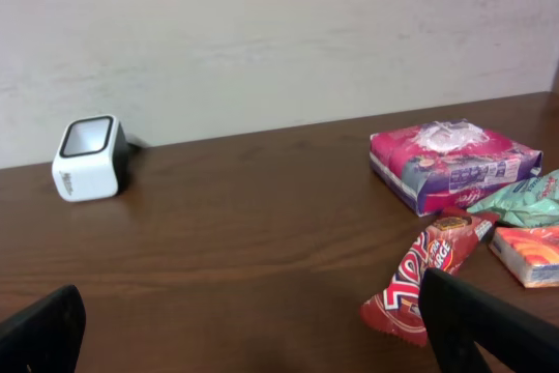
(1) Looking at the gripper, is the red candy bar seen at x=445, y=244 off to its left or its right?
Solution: right
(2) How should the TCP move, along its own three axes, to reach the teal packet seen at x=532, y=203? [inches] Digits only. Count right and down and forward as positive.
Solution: 10.2, 2.6, 7.6
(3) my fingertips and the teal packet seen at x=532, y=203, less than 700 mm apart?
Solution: yes
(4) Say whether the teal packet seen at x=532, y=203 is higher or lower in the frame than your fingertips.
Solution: higher
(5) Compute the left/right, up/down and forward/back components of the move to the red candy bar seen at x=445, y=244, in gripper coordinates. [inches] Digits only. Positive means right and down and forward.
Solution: 7.0, 3.8, 6.9
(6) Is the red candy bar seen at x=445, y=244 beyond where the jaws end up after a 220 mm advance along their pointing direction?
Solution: no
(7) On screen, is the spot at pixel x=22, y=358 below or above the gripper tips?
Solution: below
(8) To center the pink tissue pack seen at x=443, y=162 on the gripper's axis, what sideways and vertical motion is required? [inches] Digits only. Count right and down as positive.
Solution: 8.2, 2.0
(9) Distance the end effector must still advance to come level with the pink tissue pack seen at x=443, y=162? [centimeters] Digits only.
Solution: 25.4
